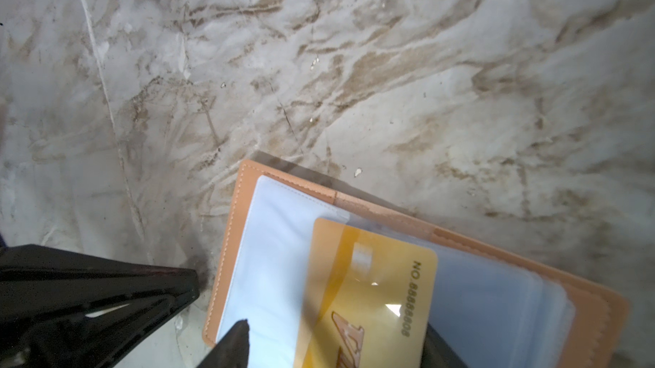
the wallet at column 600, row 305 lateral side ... Right.
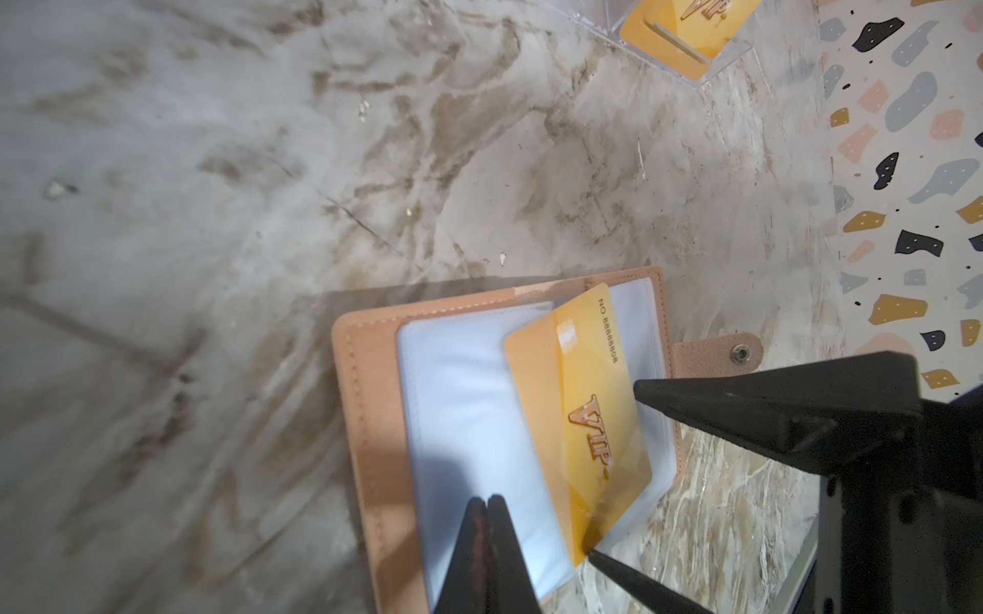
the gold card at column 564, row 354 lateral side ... Right.
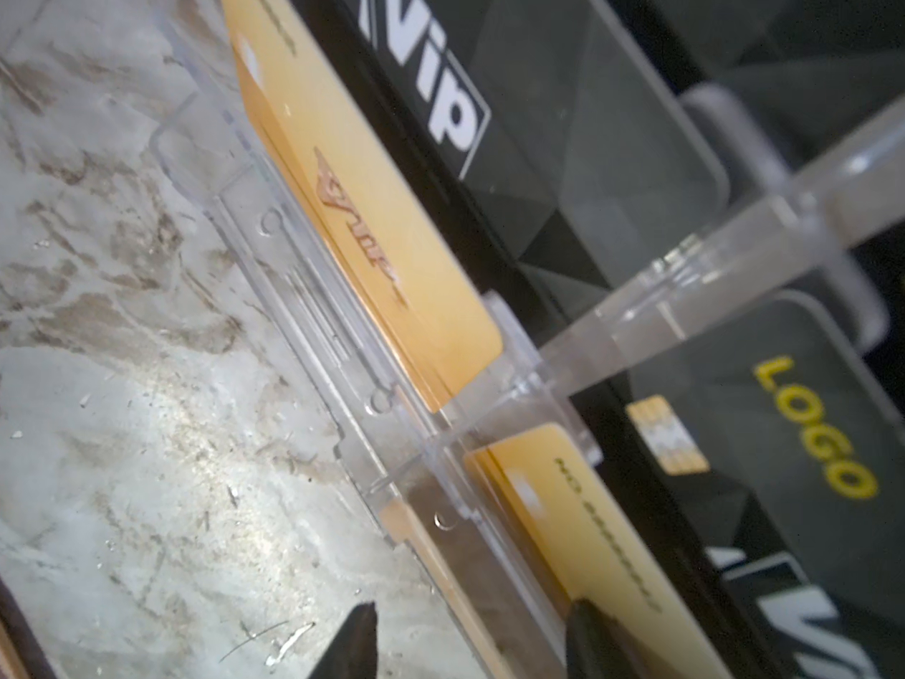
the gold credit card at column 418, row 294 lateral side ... Left.
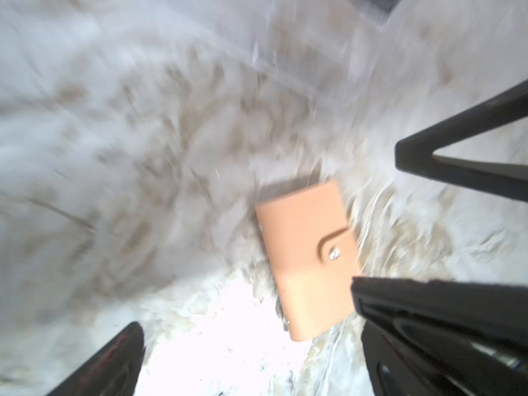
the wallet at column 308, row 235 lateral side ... Right.
